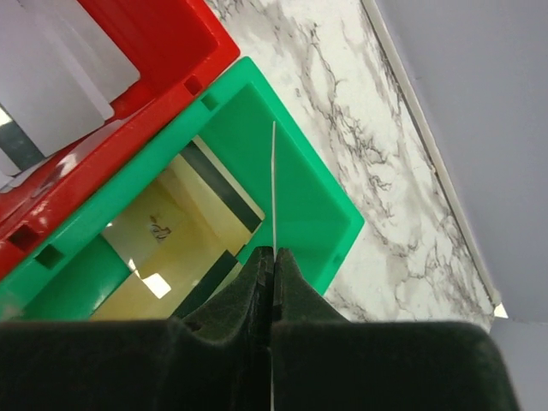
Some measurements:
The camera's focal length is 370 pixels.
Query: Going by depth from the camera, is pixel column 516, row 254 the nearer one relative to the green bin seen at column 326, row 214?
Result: no
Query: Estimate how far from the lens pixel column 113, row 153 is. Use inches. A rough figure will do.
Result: 6
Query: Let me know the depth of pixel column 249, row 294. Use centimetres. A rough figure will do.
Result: 9
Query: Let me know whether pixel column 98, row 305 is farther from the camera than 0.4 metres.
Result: no
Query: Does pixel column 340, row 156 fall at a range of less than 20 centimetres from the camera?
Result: no
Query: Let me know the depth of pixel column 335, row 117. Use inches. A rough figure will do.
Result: 13
